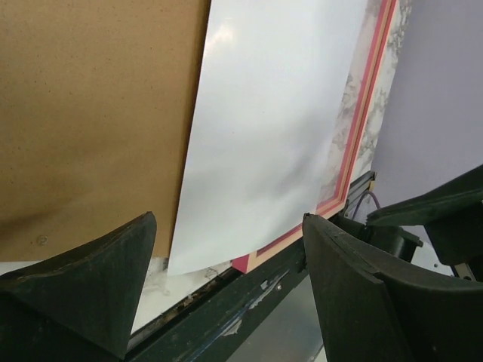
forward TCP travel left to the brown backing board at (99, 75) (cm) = 6
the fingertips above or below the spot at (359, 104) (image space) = below
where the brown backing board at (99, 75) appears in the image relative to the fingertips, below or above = above
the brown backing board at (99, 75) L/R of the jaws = left
